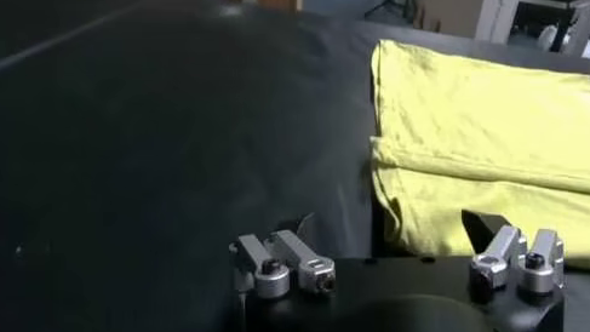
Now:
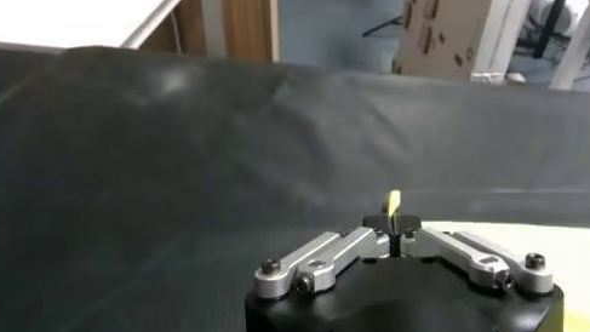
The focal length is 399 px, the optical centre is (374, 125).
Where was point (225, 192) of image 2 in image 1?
[262, 54]
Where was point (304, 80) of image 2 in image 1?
[316, 20]
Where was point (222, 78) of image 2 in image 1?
[262, 13]
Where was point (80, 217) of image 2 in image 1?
[182, 52]
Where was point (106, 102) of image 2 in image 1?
[191, 15]
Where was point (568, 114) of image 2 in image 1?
[497, 52]
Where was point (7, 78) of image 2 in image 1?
[132, 1]
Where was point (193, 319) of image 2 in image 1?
[243, 88]
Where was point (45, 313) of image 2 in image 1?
[170, 76]
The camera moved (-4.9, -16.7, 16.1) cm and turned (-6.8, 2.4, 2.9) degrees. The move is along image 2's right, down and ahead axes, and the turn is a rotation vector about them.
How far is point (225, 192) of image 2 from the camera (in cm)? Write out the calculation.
Same point in image 1: (262, 54)
Lens distortion: small
Corrected for the turn = (262, 54) rotated by (6.8, -2.4, -2.9) degrees = (235, 9)
Disparity in y = 9 - 192 = -183 px
Pixels from centre = 9 - 125 = -116 px
Depth = (focal length * move down - pixels from centre * move ahead) / disparity = (399 * (-16.7) - (-116) * 16.1) / (-183) = (-6663.3 - (-1867.6)) / (-183) = -4795.7 / (-183) = 26.2 cm
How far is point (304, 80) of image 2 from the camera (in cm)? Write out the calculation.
Same point in image 1: (316, 20)
Lens distortion: small
Corrected for the turn = (316, 20) rotated by (6.8, -2.4, -2.9) degrees = (289, -30)
Disparity in y = -30 - 80 = -110 px
Pixels from centre = -30 - 125 = -155 px
Depth = (focal length * move down - pixels from centre * move ahead) / disparity = (399 * (-16.7) - (-155) * 16.1) / (-110) = (-6663.3 - (-2495.5)) / (-110) = -4167.8 / (-110) = 37.9 cm
